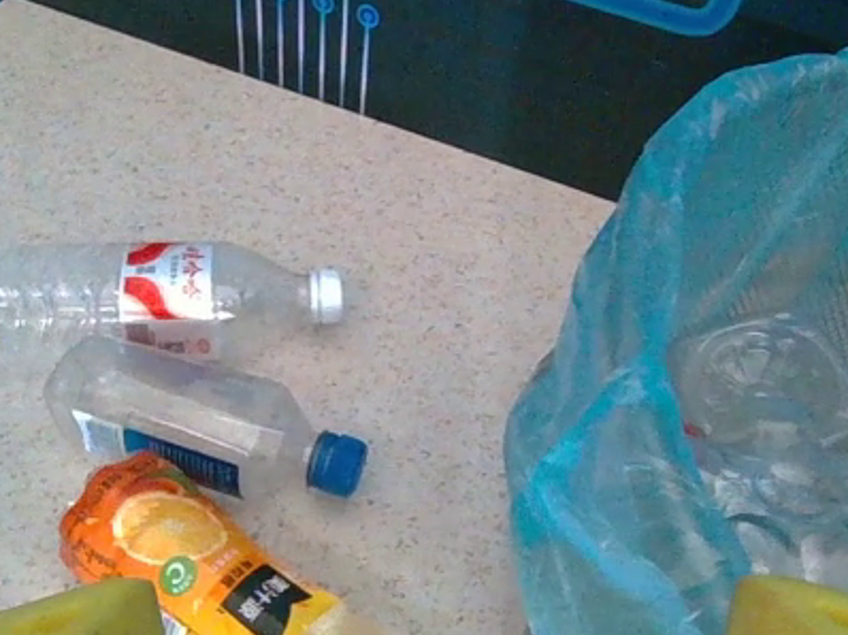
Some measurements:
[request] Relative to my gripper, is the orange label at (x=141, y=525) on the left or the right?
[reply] Left.
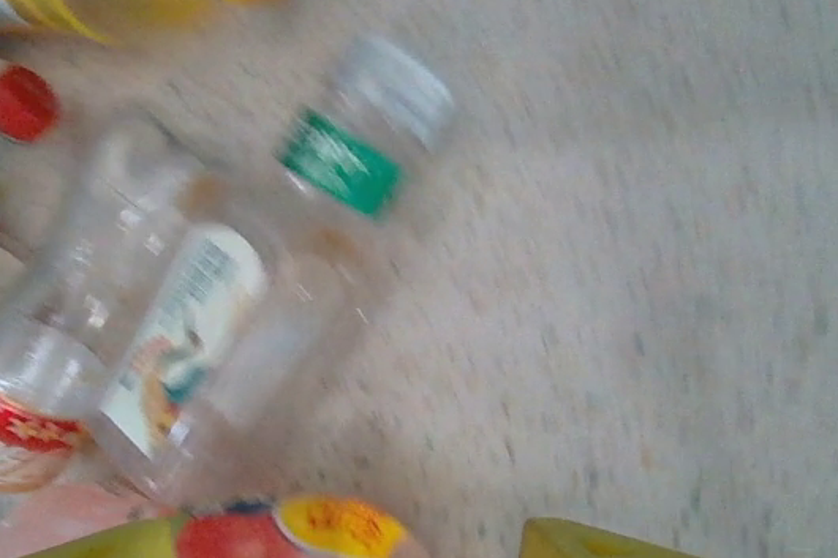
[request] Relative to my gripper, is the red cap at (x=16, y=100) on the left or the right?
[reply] Left.
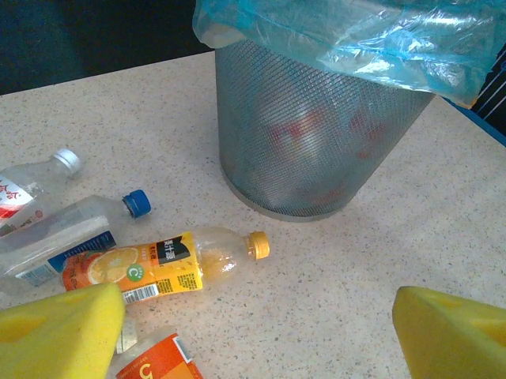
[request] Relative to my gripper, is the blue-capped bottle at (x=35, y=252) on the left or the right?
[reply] Left.
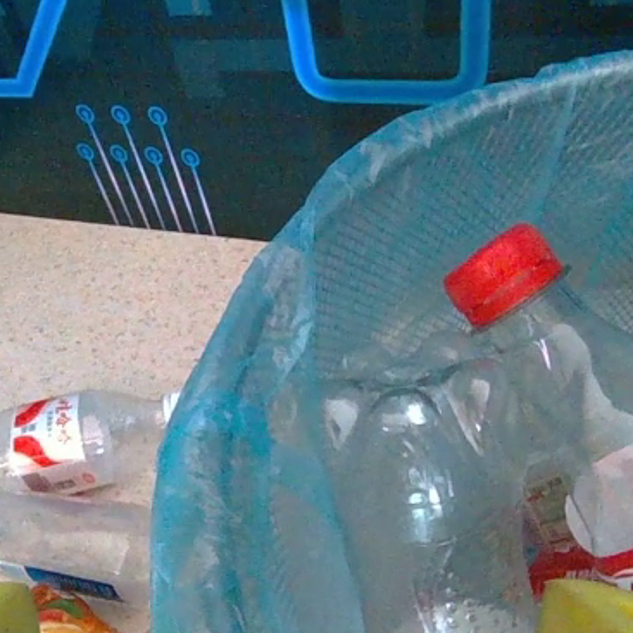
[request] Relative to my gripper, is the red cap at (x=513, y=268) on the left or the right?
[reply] Right.
